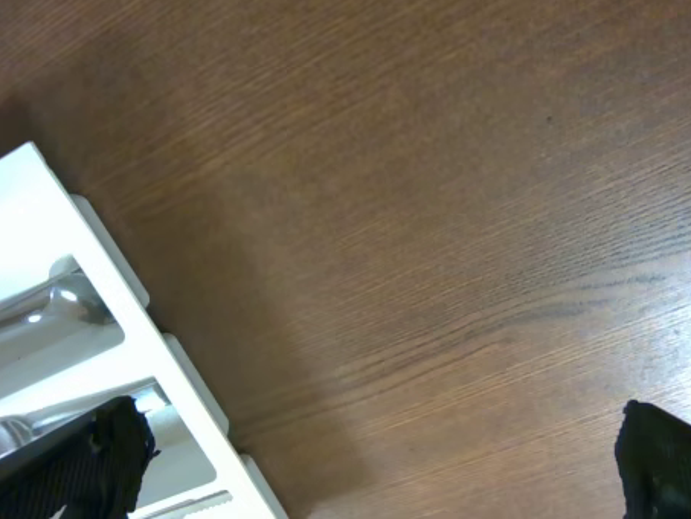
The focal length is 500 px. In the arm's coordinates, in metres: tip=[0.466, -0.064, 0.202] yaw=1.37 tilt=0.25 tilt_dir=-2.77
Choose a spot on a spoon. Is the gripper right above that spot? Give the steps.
Spoon: pixel (64, 298)
Spot straight below the gripper: (430, 224)
Gap right in the image ≈ -0.253 m
Gap up in the image ≈ -0.060 m
Image right, in the arm's axes = (cos(yaw), sin(yaw)) = (cos(1.37), sin(1.37)) = (0.199, 0.980)
Image up, in the arm's axes = (-sin(yaw), cos(yaw)) = (-0.980, 0.199)
Move = gap right × image right + gap up × image up = -0.253 × (0.199, 0.980) + (-0.060) × (-0.980, 0.199) = (0.008, -0.260) m
Target = tip + move = (0.466, -0.064) + (0.008, -0.260) = (0.474, -0.324) m
Length of the move = √(0.008² + (-0.260)²) = 0.260 m
Lined up (within 0.02 m)? 0.260 ≥ 0.02, so no
